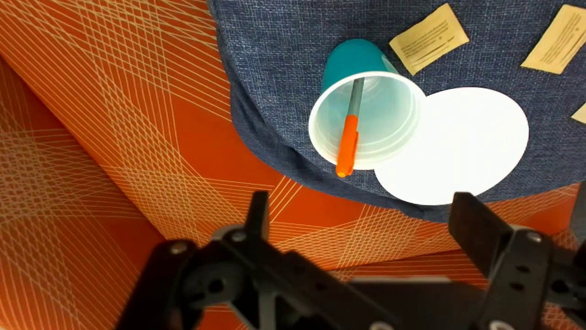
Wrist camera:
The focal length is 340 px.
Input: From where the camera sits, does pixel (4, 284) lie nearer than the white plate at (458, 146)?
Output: No
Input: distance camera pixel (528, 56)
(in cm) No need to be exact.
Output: Approx. 36 cm
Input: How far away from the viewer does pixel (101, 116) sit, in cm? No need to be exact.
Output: Approx. 71 cm
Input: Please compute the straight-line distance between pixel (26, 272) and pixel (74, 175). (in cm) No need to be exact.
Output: Approx. 21 cm
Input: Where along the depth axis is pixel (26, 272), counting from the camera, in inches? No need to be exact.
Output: Approx. 25 in
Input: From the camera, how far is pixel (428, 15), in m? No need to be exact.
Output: Approx. 0.33 m
